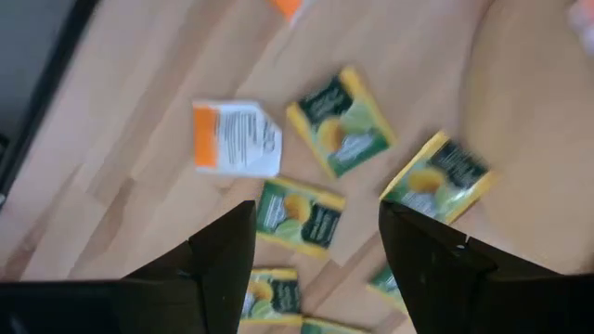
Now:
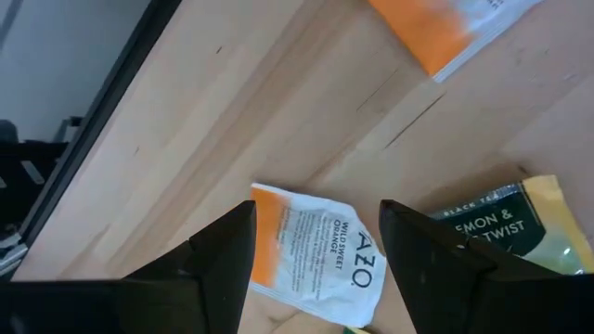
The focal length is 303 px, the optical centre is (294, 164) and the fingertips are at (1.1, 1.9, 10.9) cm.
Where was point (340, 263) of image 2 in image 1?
[255, 140]
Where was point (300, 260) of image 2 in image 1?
[231, 143]
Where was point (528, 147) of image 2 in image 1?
[343, 54]
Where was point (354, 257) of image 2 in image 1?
[263, 135]
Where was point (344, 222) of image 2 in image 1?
[254, 114]
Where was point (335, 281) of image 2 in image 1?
[254, 151]
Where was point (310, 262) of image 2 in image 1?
[237, 143]
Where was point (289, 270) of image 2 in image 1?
[225, 151]
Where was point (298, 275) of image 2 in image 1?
[231, 153]
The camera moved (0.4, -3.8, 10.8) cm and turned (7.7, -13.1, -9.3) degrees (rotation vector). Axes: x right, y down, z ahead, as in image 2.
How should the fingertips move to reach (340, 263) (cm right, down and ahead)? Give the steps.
Same point in image 1: (255, 140)
Lens distortion: small
Without the rotation = (255, 140) rotated by (-7.7, 13.1, 9.3) degrees = (325, 180)
Parallax in y = 180 − 263 = -83 px
Pixels from centre = 180 − 164 = 16 px
Depth = (focal length × move down − pixels from centre × move ahead) ÷ parallax = (303 × (-3.8) − 16 × 10.8) ÷ (-83) = (-1151.4 − 172.8) ÷ (-83) = -1324.2 ÷ (-83) = 16.0 cm
Right of the camera = (x − centre x) × depth ÷ focal length = (340 − 294) × 16.0 ÷ 303 = 2.4 cm
Down from the camera = (y − centre y) × depth ÷ focal length = (263 − 164) × 16.0 ÷ 303 = 5.2 cm
From the fingertips = (right, down, depth) − fingertips = (2.4, 5.2, 16.0) − (1.1, 1.9, 10.9) = (1.3, 3.3, 5.1) cm
Would closing now pinch that exact spot? no
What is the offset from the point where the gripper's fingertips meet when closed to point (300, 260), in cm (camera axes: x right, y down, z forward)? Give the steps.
Same point in image 1: (231, 143)
Lens distortion: small
Without the rotation = (231, 143) rotated by (-7.7, 13.1, 9.3) degrees = (302, 180)
Parallax in y = 180 − 260 = -80 px
Pixels from centre = 180 − 164 = 16 px
Depth = (focal length × move down − pixels from centre × move ahead) ÷ parallax = (303 × (-3.8) − 16 × 10.8) ÷ (-80) = (-1151.4 − 172.8) ÷ (-80) = -1324.2 ÷ (-80) = 16.6 cm
Right of the camera = (x − centre x) × depth ÷ focal length = (300 − 294) × 16.6 ÷ 303 = 0.3 cm
Down from the camera = (y − centre y) × depth ÷ focal length = (260 − 164) × 16.6 ÷ 303 = 5.3 cm
From the fingertips = (right, down, depth) − fingertips = (0.3, 5.3, 16.6) − (1.1, 1.9, 10.9) = (-0.8, 3.4, 5.7) cm
Would closing now pinch that exact spot? no
